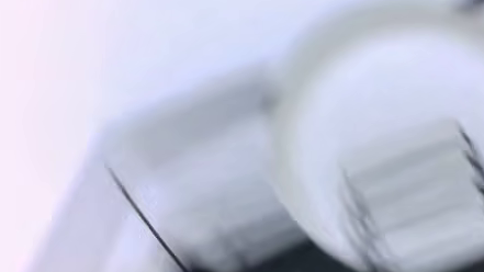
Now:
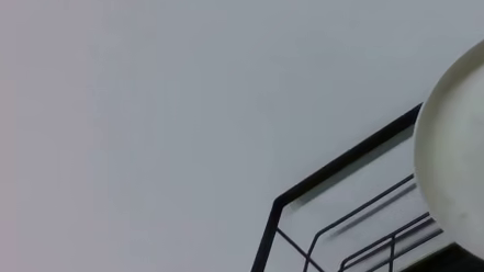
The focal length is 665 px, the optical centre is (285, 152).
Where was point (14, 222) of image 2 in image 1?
out of view
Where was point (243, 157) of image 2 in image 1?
[85, 71]
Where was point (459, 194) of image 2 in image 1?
[299, 148]
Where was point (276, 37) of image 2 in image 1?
out of view
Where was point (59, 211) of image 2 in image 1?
out of view
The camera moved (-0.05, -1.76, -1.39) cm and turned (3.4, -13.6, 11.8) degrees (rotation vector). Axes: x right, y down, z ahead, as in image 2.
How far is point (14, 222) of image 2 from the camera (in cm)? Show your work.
In image 1: out of view, so can't triangulate
Depth ≈ 74.5 cm
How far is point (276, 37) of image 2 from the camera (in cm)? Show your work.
In image 1: out of view, so can't triangulate
Depth ≈ 59.2 cm
